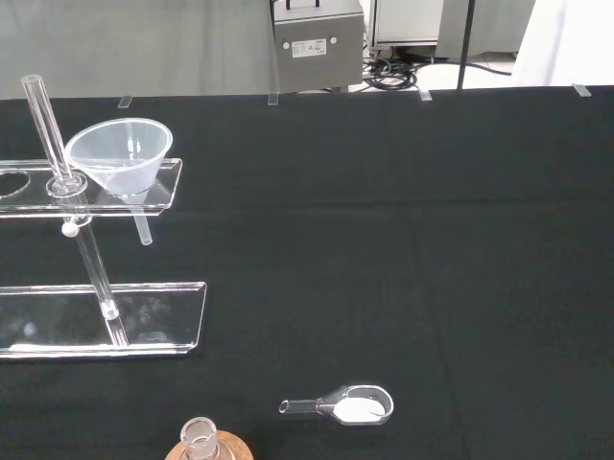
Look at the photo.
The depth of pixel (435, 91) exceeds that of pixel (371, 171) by 196 mm.
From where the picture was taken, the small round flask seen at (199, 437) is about 450 mm away.
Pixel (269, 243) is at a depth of 751 mm.
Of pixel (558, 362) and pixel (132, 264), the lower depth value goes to pixel (558, 362).
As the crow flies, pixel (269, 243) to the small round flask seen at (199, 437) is 334 mm.
